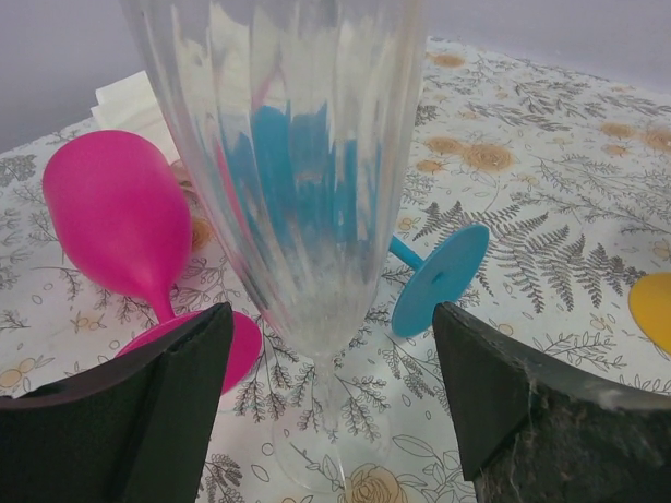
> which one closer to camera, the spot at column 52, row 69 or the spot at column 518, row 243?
the spot at column 518, row 243
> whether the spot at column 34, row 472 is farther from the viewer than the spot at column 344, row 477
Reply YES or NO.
NO
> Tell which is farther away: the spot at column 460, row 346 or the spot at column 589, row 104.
the spot at column 589, row 104
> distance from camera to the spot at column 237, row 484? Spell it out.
twenty centimetres
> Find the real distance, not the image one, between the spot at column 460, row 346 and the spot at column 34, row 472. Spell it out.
ten centimetres
